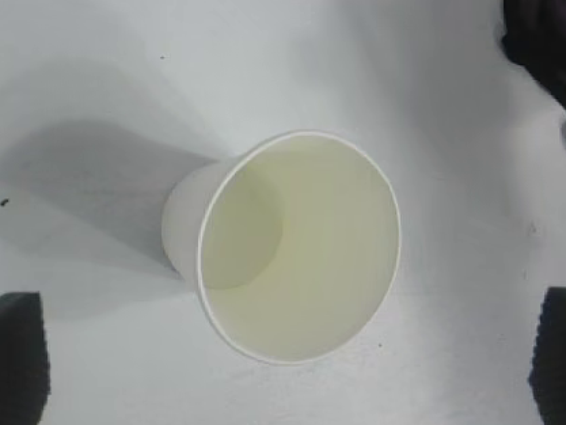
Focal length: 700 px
- Who's farther from the camera here, the spot at pixel (x=448, y=49) or the spot at pixel (x=368, y=222)?
= spot at pixel (x=448, y=49)
- The spot at pixel (x=558, y=322): less than 0.049 metres from camera? (Y/N)
= N
- Depth to the spot at pixel (x=205, y=298), please. I need it in m. Just the number.
= 0.216
- Report the depth value at the spot at pixel (x=523, y=253). I need it in m. Just the number.
= 0.337
